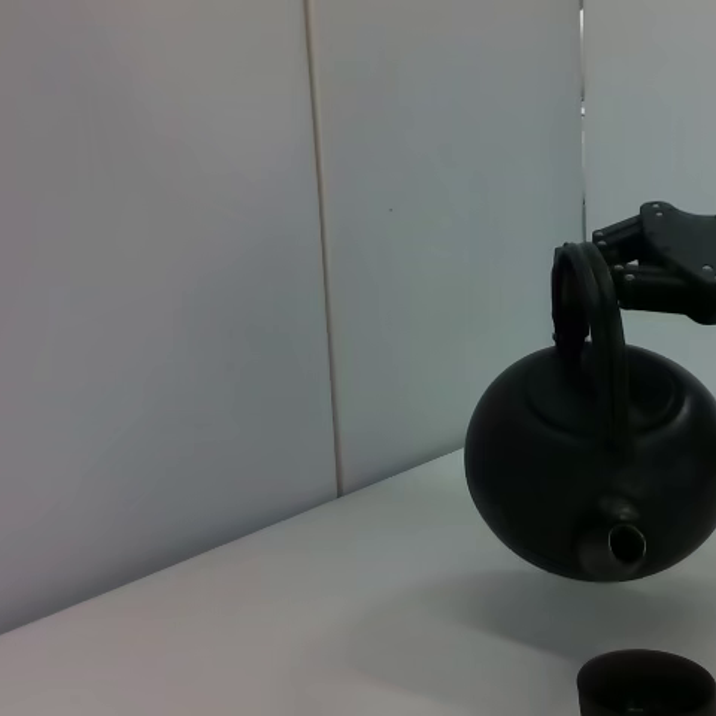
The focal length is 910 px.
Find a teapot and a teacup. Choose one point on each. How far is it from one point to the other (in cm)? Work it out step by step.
Teapot: pixel (601, 464), depth ≈ 38.2 cm
Teacup: pixel (646, 688), depth ≈ 35.8 cm
Difference across the image ≈ 8.6 cm
Depth difference = 38.2 - 35.8 = 2.4 cm
Straight-line distance = √(difference across the image² + depth difference²) = √(8.6² + 2.4²) = 8.9 cm
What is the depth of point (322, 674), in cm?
42.0
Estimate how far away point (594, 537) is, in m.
0.373
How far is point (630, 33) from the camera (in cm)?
90.9
